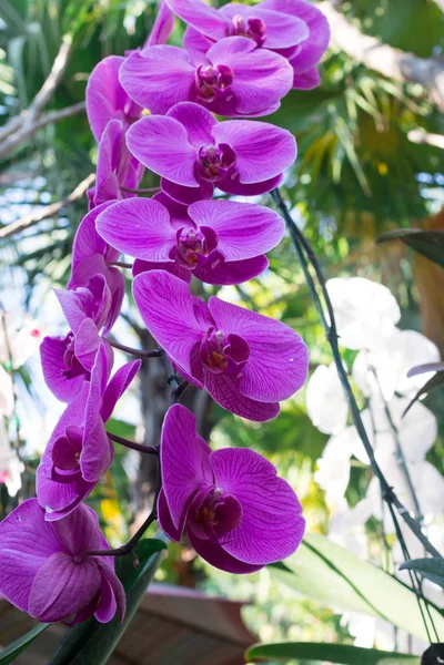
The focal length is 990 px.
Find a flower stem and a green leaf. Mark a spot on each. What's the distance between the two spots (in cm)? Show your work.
Flower stem: pixel (400, 451), depth ≈ 71.1 cm
Green leaf: pixel (328, 653), depth ≈ 62.4 cm
Offset across the image ≈ 13.2 cm
Depth offset = 71.1 - 62.4 = 8.7 cm
Straight-line distance = sqrt(offset across the image^2 + depth offset^2) = sqrt(13.2^2 + 8.7^2) = 15.8 cm
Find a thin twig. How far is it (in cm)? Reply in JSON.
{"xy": [342, 371], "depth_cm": 57.9}
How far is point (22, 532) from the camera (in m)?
0.48
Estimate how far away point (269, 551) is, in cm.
48.7
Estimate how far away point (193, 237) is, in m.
0.53
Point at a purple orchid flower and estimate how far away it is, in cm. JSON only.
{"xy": [194, 237], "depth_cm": 52.5}
